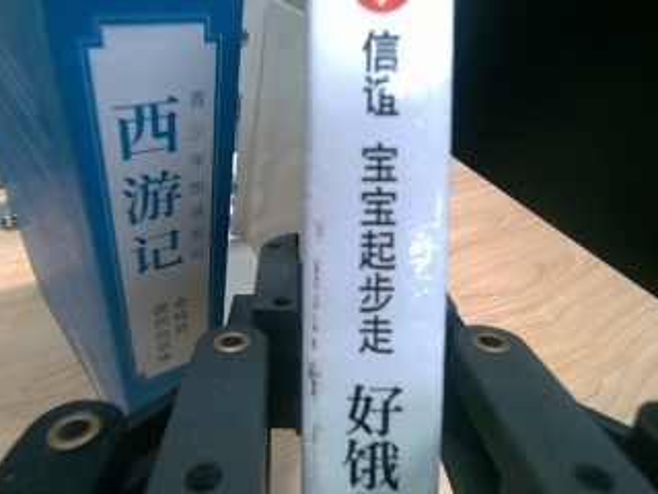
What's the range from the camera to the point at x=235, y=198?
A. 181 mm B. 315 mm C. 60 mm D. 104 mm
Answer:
B
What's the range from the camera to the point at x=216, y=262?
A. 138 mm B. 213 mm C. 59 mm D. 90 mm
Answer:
D
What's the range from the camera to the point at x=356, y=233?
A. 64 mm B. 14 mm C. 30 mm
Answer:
A
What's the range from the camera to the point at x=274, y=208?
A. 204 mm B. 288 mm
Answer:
B
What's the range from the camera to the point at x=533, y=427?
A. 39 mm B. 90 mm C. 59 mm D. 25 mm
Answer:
C
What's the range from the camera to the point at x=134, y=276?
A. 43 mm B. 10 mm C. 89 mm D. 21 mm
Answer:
C
